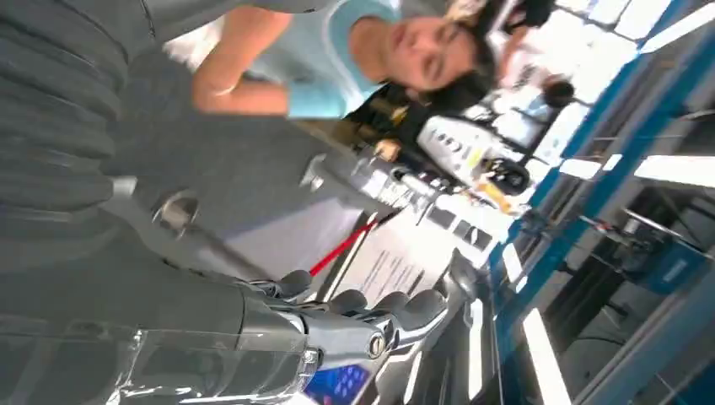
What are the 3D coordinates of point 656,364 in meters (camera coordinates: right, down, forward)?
(1.479, 0.787, 1.790)

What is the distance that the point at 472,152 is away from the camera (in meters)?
1.876

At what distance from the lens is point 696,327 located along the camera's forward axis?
5.610ft

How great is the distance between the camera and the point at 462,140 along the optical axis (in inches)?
73.85

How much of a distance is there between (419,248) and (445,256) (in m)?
0.565

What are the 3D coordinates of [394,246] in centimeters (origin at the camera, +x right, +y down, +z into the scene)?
(77.2, 88.6, 780.3)

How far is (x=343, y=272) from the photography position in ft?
26.342

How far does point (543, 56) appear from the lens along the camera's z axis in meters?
2.750

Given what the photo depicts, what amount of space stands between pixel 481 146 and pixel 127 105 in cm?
164.8

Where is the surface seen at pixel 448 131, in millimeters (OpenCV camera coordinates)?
(471, -383, 1887)

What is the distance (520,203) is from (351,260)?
247.92 inches

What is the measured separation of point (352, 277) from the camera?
26.236ft

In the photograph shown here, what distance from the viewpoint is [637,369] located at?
1.822 metres

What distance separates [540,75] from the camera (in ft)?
9.095

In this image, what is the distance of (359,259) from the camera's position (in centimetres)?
795.3
